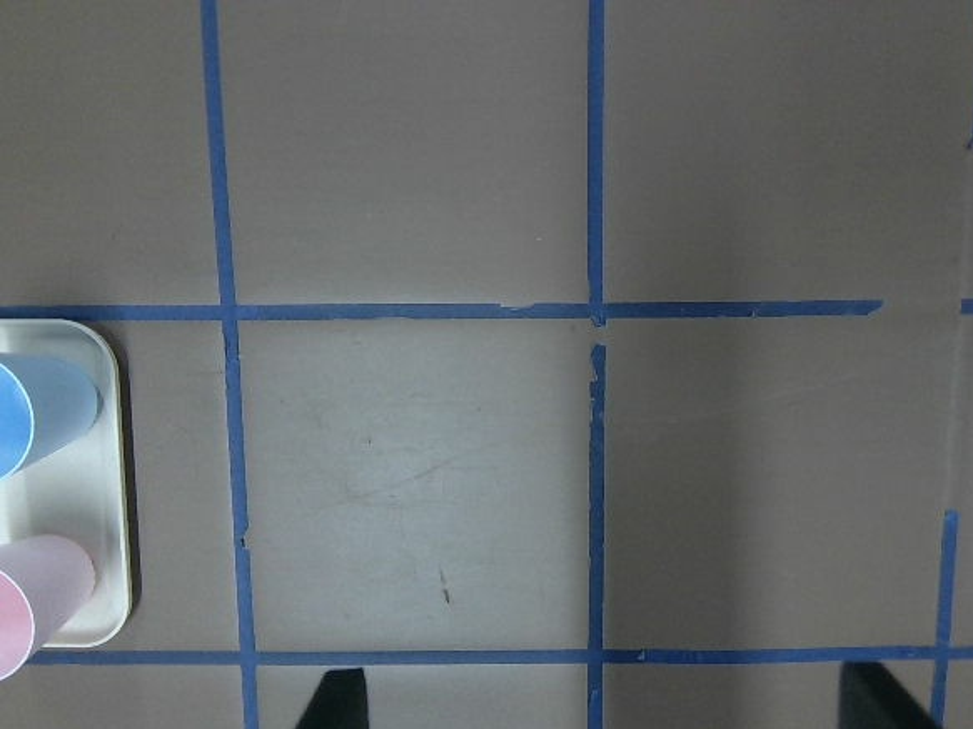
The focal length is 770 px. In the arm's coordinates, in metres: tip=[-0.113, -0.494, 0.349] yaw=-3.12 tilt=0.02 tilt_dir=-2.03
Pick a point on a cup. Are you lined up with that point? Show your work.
Cup: at (45, 571)
Spot straight below the gripper: (557, 437)
Error right in the picture ~ -0.317 m
Error up in the picture ~ -0.070 m
Picture right, in the arm's axes = (cos(yaw), sin(yaw)) = (cos(-3.12), sin(-3.12)) = (-1.000, -0.022)
Picture up, in the arm's axes = (-sin(yaw), cos(yaw)) = (0.022, -1.000)
Move = error right * picture right + error up * picture up = -0.317 * (-1.000, -0.022) + (-0.070) * (0.022, -1.000) = (0.315, 0.077) m
Target = tip + move = (-0.113, -0.494) + (0.315, 0.077) = (0.202, -0.417) m
Distance to move = sqrt(0.315**2 + 0.077**2) = 0.324 m
Lined up (within 0.02 m)? 0.324 >= 0.02, so no
